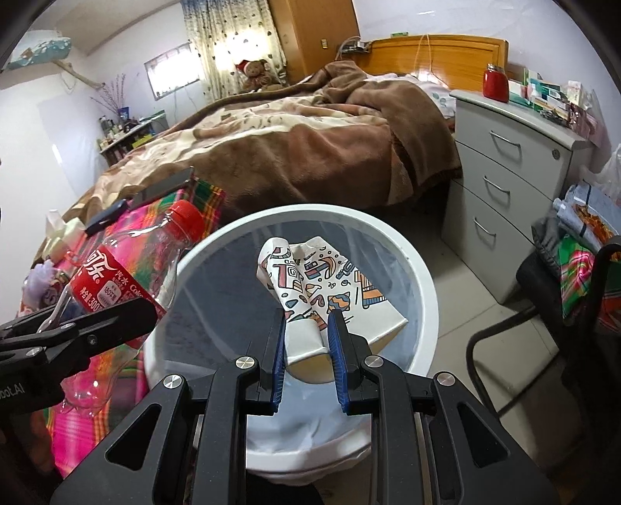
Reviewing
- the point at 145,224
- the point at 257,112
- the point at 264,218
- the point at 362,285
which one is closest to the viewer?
the point at 362,285

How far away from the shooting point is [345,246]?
248 mm

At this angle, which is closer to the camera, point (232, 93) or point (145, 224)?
point (145, 224)

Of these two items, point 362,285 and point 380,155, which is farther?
point 380,155

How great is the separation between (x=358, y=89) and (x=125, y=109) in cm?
263.5

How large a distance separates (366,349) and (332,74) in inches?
63.43

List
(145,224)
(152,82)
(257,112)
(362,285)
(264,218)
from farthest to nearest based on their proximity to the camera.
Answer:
1. (152,82)
2. (257,112)
3. (145,224)
4. (264,218)
5. (362,285)

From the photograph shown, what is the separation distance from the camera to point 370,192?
63.3 cm

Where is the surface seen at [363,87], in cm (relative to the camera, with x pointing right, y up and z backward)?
(22.4, 63.7, -71.0)

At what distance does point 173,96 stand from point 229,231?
2726mm

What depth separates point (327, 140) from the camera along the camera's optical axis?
59.9 cm

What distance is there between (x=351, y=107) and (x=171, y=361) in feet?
2.867

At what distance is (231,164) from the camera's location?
23.55 inches

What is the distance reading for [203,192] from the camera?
18.13 inches

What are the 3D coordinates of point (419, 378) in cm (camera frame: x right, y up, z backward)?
(4.1, -4.2, -7.0)

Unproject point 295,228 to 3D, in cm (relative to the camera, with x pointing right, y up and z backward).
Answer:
(-0.9, 3.3, -26.3)

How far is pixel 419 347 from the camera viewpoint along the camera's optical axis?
0.410 ft

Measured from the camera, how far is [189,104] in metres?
1.992

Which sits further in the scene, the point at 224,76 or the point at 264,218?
the point at 224,76

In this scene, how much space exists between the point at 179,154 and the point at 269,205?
0.538 metres

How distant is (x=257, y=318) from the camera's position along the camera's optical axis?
291 mm

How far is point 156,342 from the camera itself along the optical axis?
0.167 m

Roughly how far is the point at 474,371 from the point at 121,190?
117.3cm
